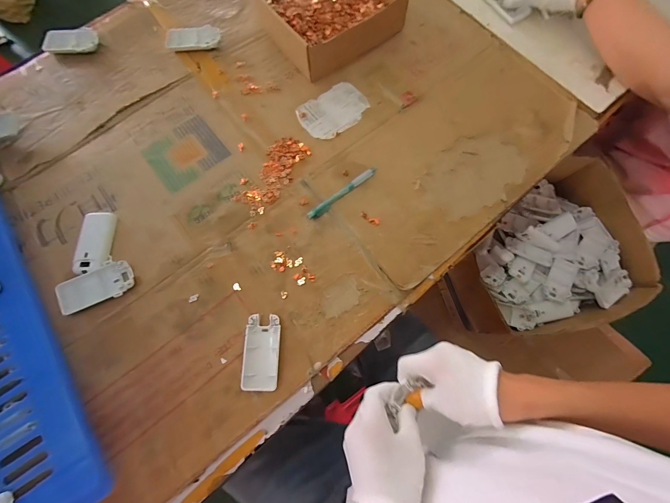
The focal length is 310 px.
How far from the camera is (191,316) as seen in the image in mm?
432

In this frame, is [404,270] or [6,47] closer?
[404,270]

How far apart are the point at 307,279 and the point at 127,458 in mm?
308

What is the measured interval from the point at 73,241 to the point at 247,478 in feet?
1.516

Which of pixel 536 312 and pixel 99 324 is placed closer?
pixel 99 324

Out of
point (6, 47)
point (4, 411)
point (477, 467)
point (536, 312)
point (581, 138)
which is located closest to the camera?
point (477, 467)

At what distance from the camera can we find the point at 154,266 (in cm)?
44.6

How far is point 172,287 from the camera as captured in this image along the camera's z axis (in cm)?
43.9

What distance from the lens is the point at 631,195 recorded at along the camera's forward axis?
67.9 centimetres

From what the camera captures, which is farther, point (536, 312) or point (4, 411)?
point (536, 312)

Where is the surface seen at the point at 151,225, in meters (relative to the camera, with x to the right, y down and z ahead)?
(-0.274, -0.039, 0.466)

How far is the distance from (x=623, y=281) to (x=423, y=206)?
508 millimetres

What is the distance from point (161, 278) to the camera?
44.2 centimetres

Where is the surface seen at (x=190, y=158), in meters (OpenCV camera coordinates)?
(-0.231, -0.148, 0.497)

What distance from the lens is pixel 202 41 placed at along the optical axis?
0.555m

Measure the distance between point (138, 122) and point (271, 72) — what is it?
24.0 centimetres

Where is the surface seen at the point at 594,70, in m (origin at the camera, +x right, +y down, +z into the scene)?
(0.449, -0.312, 0.539)

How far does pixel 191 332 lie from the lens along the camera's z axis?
1.399 ft

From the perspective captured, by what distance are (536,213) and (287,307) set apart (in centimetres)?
58.9

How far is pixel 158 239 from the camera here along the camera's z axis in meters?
0.459

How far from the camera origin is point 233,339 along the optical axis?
0.430m

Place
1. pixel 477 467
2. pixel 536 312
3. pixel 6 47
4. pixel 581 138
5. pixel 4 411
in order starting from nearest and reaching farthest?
pixel 477 467 → pixel 4 411 → pixel 581 138 → pixel 536 312 → pixel 6 47

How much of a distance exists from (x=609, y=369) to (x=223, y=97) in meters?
1.039
